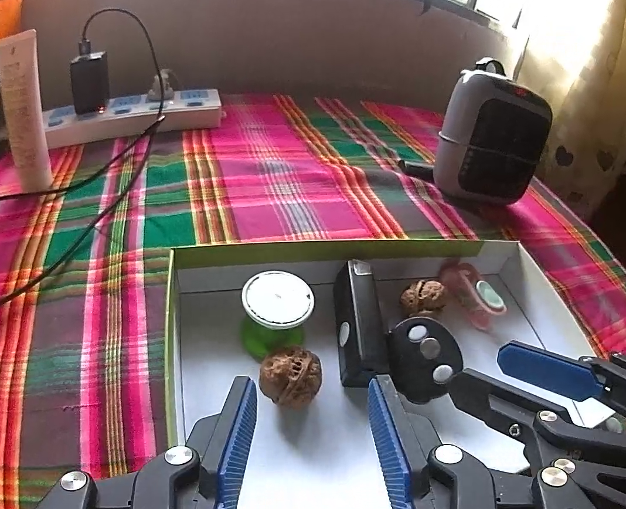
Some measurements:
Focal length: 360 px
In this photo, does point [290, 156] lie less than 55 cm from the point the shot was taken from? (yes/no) Yes
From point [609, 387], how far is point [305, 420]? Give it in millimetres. 151 mm
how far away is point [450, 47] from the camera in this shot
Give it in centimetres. 58.1 cm
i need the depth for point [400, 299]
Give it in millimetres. 224 mm
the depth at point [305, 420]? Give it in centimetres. 15.6 cm
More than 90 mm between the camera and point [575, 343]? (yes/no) Yes
